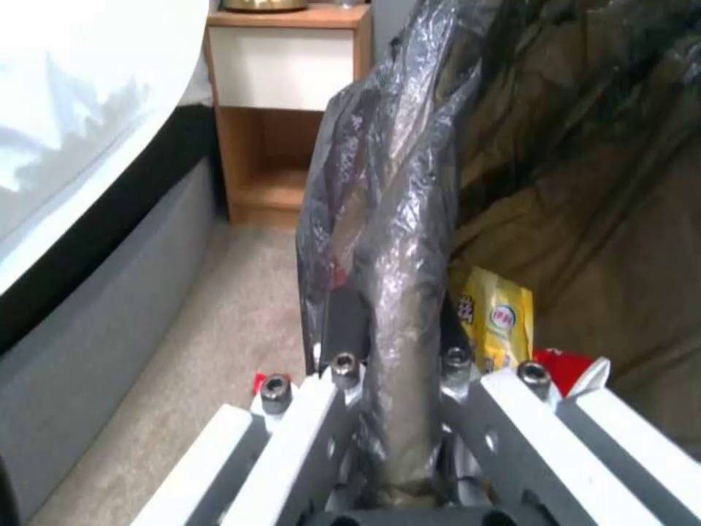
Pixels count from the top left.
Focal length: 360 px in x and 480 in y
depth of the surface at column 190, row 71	24.8 in
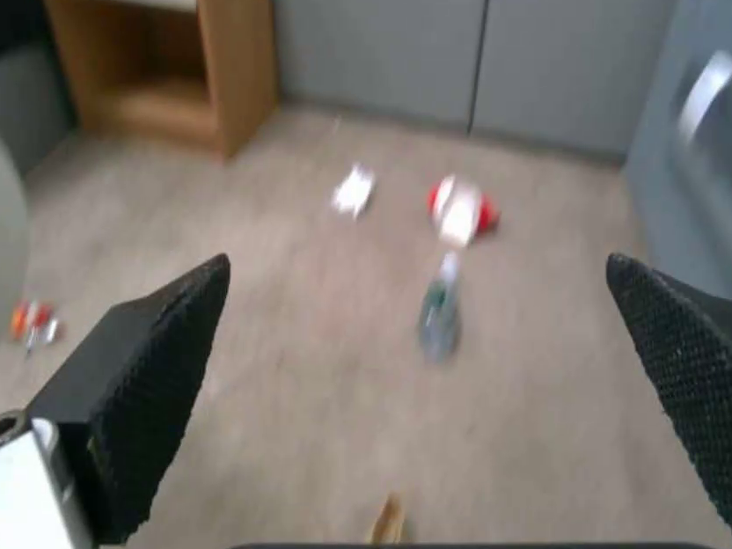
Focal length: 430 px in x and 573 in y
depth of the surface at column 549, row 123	41.7 in
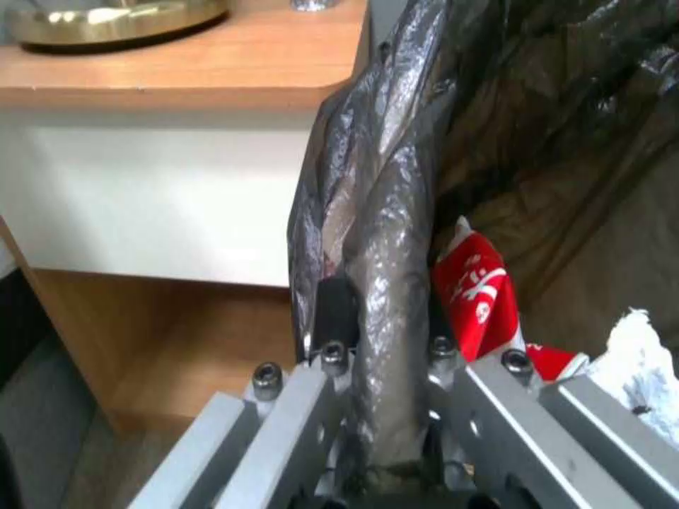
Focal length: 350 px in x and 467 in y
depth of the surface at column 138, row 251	13.8 in
